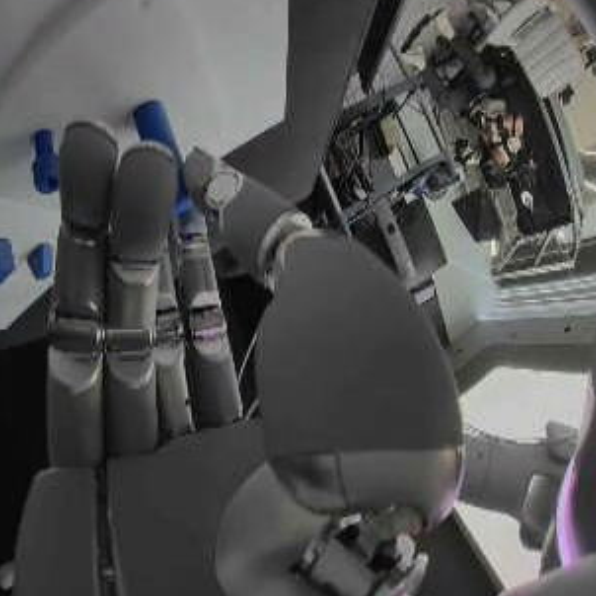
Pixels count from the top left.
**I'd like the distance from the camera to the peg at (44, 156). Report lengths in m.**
About 0.064 m

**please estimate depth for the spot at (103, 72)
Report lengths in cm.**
About 6.8 cm

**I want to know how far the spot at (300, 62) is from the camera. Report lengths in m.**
About 0.147 m

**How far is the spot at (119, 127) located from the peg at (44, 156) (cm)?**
About 4.4 cm

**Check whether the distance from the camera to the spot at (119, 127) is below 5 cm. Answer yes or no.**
No

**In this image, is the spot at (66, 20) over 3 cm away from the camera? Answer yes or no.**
Yes

